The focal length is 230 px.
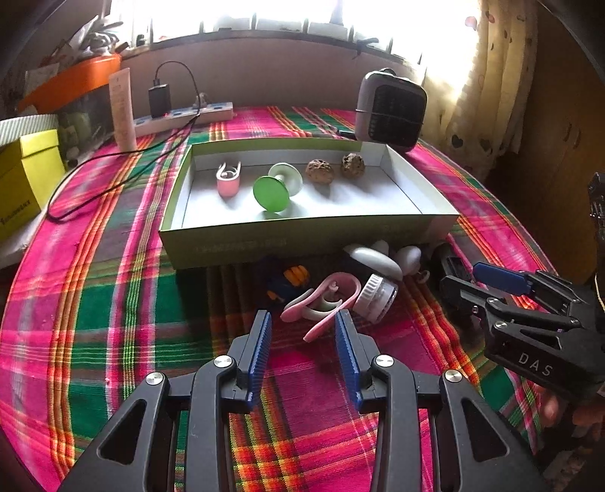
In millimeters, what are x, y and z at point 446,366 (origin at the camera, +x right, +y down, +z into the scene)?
(95, 72, 121)

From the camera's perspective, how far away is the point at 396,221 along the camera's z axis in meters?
0.160

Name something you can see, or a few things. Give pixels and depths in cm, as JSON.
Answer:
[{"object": "pink clip holder", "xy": [228, 179], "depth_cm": 19.4}, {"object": "green spool", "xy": [278, 189], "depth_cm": 17.7}, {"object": "box", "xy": [303, 246], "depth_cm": 15.7}, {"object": "white jar", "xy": [376, 297], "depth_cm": 12.7}, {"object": "blue-and-orange toy", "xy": [287, 280], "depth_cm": 13.3}]

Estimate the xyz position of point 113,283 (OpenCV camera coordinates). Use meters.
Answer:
(-0.142, 0.019, 0.131)

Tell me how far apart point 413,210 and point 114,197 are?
33.7 cm

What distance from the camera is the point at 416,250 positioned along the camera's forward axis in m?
0.154

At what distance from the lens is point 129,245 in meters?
0.157

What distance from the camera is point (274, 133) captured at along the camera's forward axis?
1.092ft

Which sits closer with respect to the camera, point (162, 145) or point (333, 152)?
point (333, 152)

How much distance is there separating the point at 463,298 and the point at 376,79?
1.058 feet

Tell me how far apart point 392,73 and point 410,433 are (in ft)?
1.510

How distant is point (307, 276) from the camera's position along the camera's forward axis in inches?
5.45

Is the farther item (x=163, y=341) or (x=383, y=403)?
(x=163, y=341)

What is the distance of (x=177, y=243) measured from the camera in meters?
0.129

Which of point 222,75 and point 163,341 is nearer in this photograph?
point 163,341

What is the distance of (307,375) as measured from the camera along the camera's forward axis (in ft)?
0.376

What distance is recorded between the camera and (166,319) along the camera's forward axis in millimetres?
124

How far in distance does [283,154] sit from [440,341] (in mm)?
240
